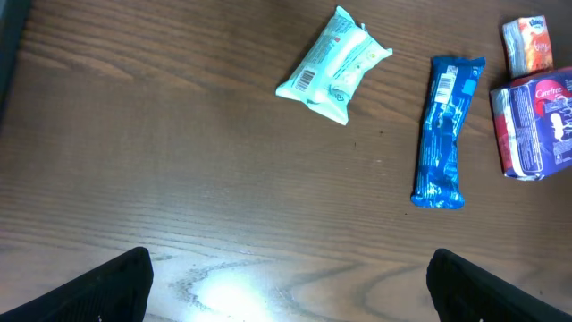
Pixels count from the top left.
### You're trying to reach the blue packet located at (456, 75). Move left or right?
right

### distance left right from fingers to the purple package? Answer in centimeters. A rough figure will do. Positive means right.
29

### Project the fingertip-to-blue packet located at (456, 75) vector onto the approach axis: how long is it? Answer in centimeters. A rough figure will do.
29

